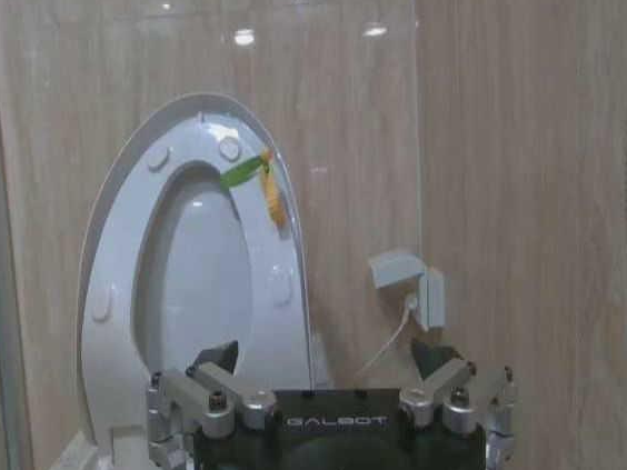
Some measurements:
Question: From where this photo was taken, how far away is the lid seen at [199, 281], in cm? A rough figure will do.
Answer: Close to 65 cm.

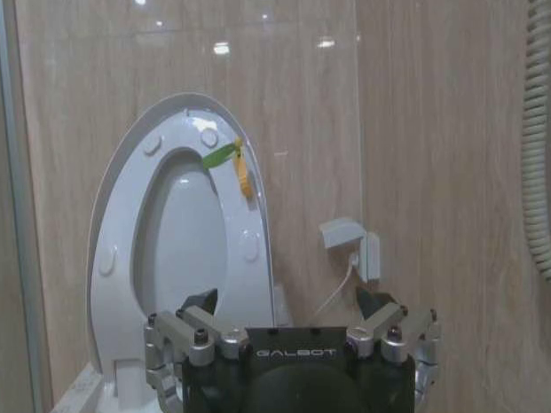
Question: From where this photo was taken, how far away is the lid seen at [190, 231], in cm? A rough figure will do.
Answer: Close to 65 cm.

